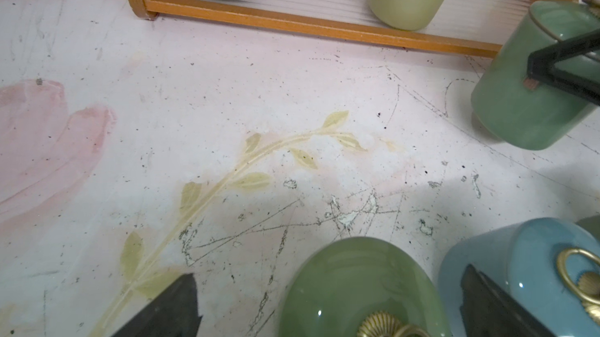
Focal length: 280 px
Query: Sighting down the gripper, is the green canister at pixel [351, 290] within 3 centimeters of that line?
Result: Yes
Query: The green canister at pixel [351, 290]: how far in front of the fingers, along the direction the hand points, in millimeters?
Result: Roughly 11 millimeters
